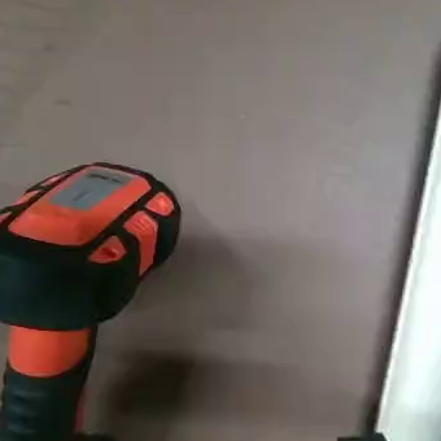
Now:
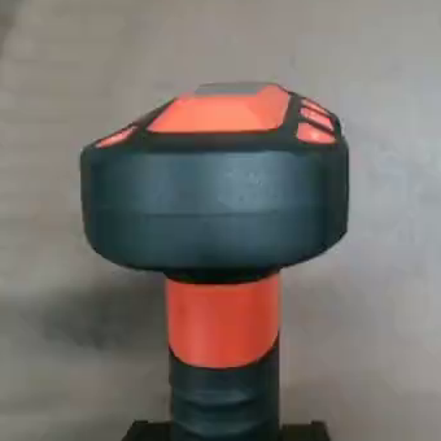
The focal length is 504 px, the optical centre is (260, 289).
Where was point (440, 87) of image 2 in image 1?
[277, 154]
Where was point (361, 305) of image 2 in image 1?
[185, 306]
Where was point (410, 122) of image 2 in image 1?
[249, 175]
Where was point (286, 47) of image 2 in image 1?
[167, 93]
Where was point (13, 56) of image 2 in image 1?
out of view
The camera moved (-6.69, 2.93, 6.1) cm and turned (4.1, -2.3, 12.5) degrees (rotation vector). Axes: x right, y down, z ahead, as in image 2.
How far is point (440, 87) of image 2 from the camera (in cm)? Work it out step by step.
In image 1: (277, 154)
Lens distortion: small
Corrected for the turn = (277, 154) rotated by (-4.1, 2.3, -12.5) degrees = (271, 189)
Shift in x = 271 - 440 = -169 px
Pixels from centre = 271 - 260 = 11 px
Depth = (focal length * move right - pixels from centre * move ahead) / shift = (504 * (-6.69) - 11 * 6.1) / (-169) = (-3371.76 - 67.1) / (-169) = -3438.86 / (-169) = 20.3 cm
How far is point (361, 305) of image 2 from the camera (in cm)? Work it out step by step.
In image 1: (185, 306)
Lens distortion: small
Corrected for the turn = (185, 306) rotated by (-4.1, 2.3, -12.5) degrees = (214, 355)
Shift in x = 214 - 361 = -147 px
Pixels from centre = 214 - 260 = -46 px
Depth = (focal length * move right - pixels from centre * move ahead) / shift = (504 * (-6.69) - (-46) * 6.1) / (-147) = (-3371.76 - (-280.6)) / (-147) = -3091.16 / (-147) = 21.0 cm
